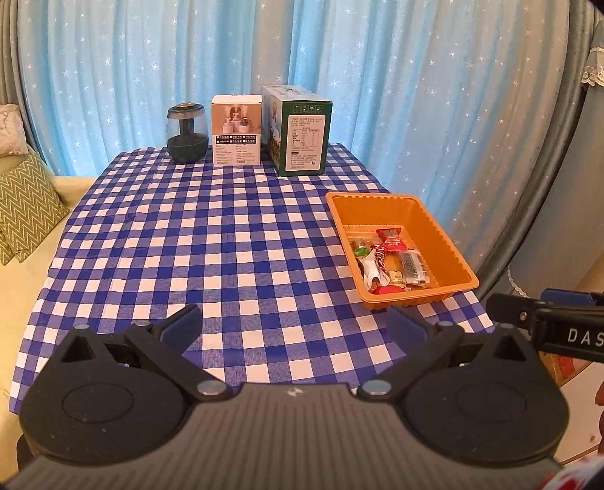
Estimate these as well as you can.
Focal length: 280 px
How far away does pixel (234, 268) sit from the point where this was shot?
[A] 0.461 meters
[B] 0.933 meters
[A] 0.461 meters
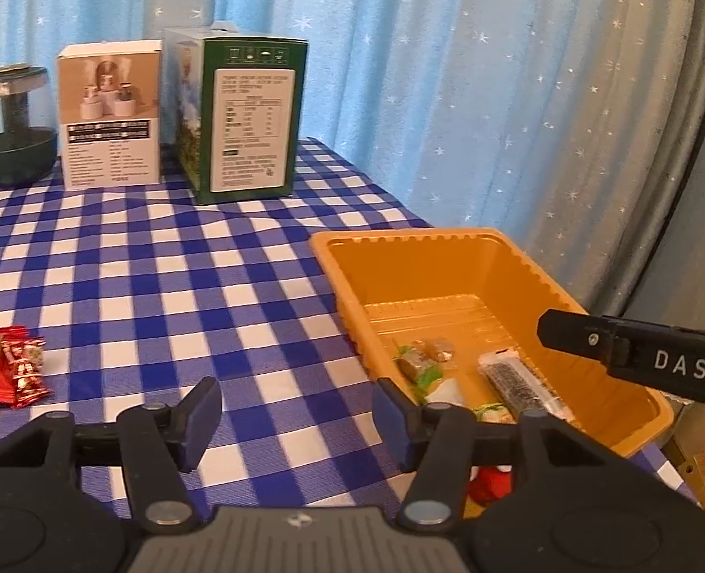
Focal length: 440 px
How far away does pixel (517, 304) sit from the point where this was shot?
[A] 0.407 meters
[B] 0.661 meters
[A] 0.407 meters
